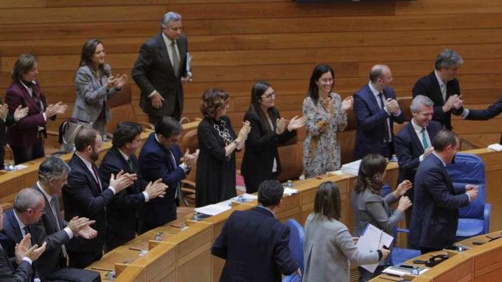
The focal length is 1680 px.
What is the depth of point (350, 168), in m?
12.847
